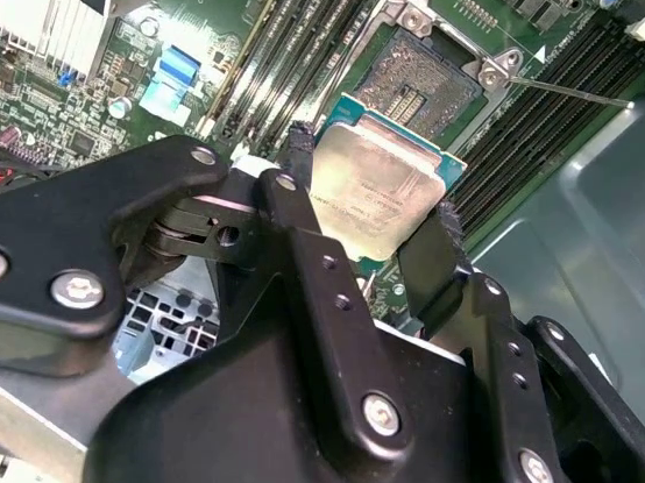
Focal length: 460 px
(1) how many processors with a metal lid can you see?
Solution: There is one.
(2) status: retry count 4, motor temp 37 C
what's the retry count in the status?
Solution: The retry count is 4.
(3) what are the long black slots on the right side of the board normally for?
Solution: They hold memory modules (RAM) on the motherboard.
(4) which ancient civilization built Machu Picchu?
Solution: The Inca built Machu Picchu in the 15th century.
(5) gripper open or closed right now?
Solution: It's partly closed, with its fingers on either side of the processor.
(6) What's the range from the camera to the thin metal lever located at (571, 91)? (in mm)
Solution: 215 millimetres.
(7) Which object has the greater depth, pixel (82, 264) or the cpu located at (381, 175)?
Solution: The cpu located at (381, 175).
